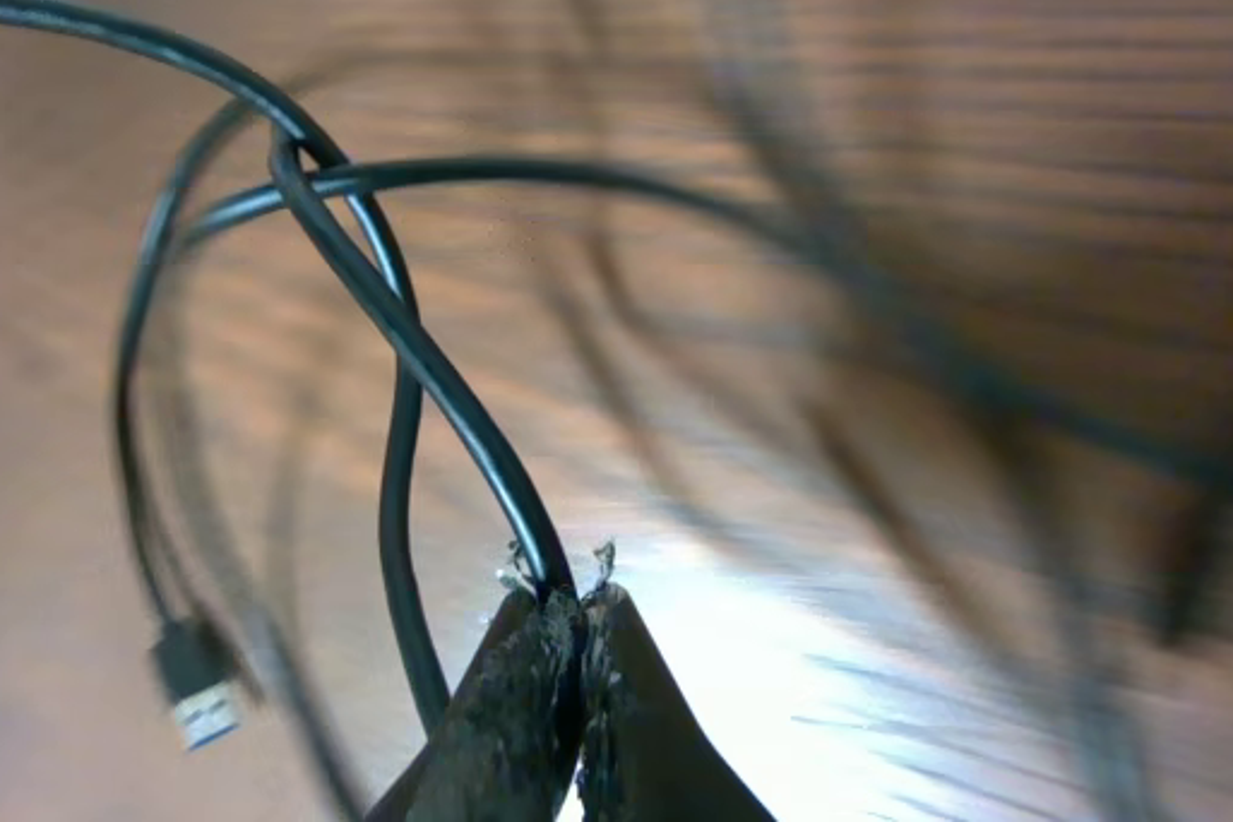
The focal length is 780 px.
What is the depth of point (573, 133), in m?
0.167
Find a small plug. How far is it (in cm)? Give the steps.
Position in the image: (193, 664)
Opposite edges: (177, 623), (220, 735)
Size in pixels = √((220 - 177)² + (735 - 623)²) = 120 px
Physical size ≈ 3.3 cm
Distance = focal length × physical size / size in pixels = 780 × 3.3 / 120 = 21.4 cm
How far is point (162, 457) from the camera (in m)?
0.228
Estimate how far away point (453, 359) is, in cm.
18.0
